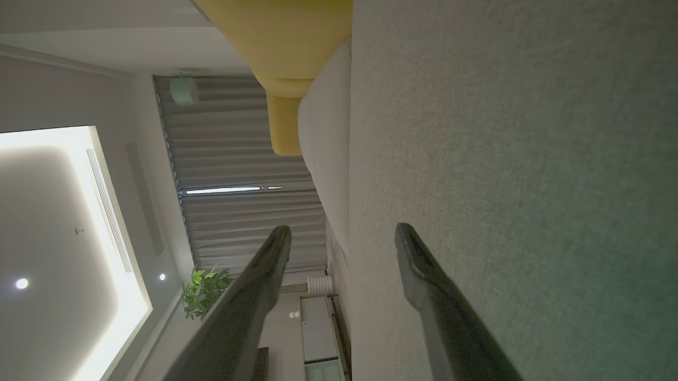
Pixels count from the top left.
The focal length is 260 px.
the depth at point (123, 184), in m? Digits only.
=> 2.83
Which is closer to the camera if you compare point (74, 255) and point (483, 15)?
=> point (483, 15)
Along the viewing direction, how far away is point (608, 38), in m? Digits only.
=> 0.07
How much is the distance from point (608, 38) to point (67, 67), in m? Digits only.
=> 3.37
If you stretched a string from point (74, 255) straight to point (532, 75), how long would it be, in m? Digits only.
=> 3.41
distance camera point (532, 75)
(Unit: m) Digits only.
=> 0.09
